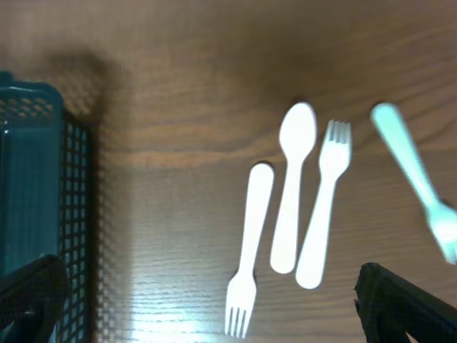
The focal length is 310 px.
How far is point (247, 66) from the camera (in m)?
0.313
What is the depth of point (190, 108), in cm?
31.4
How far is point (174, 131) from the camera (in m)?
0.313
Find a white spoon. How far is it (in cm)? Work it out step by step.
Location: (298, 129)
Endpoints: (278, 271), (302, 102)
Apparent span = √((302 − 278)² + (271 − 102)²) = 171 px
True span ≈ 16.4 cm
Depth = focal length × true span ÷ apparent span = 310 × 16.4 ÷ 171 = 29.7 cm
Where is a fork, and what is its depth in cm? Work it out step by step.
Location: (336, 151)
Endpoints: (308, 288), (341, 123)
Apparent span = √((341 − 308)² + (288 − 123)²) = 168 px
True span ≈ 16.0 cm
Depth = focal length × true span ÷ apparent span = 310 × 16.0 ÷ 168 = 29.5 cm
